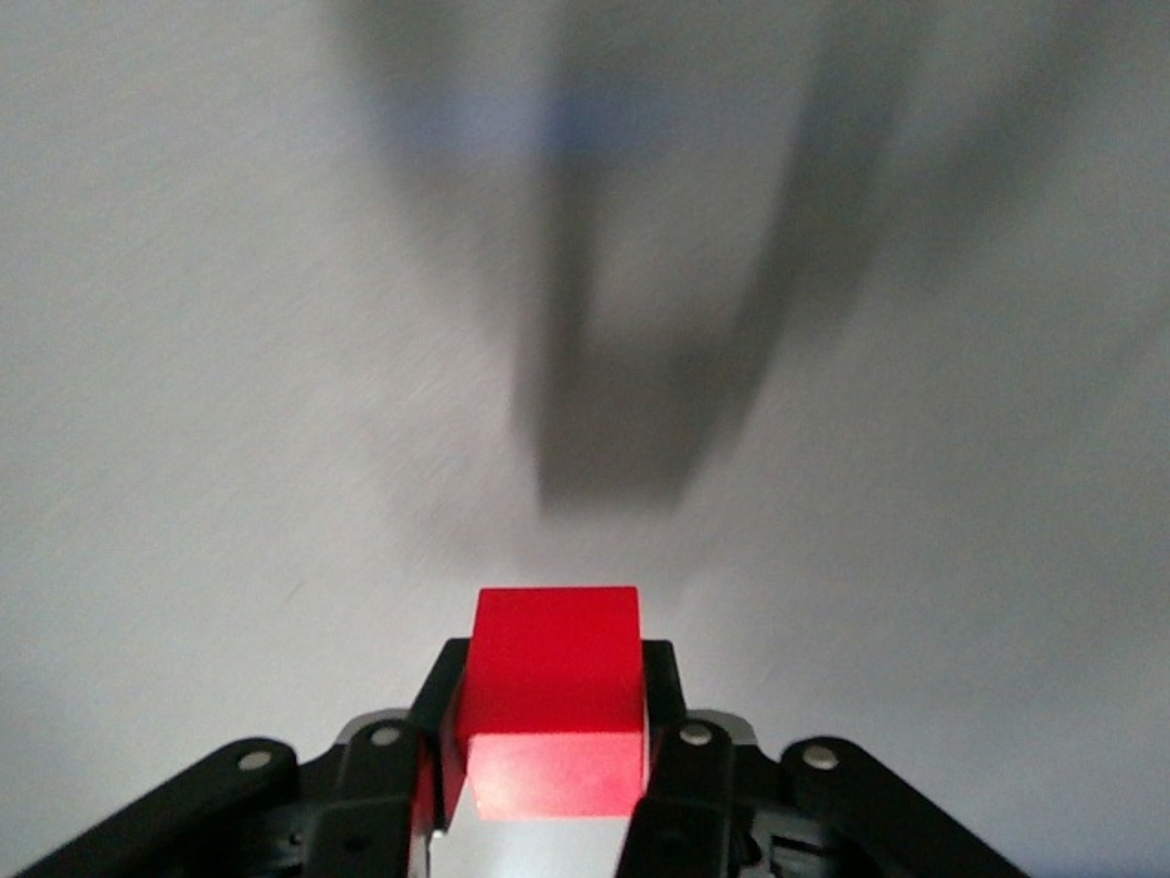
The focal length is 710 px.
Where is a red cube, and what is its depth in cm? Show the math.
Location: (558, 703)
Edge pixels: (546, 588), (546, 818)
Span in pixels = 818 - 588 = 230 px
Actual span ~ 4.6 cm
Distance = focal length * actual span / span in pixels = 710 * 4.6 / 230 = 14.2 cm
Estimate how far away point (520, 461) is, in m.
0.178
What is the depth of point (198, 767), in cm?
11.1
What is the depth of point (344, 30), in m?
0.115
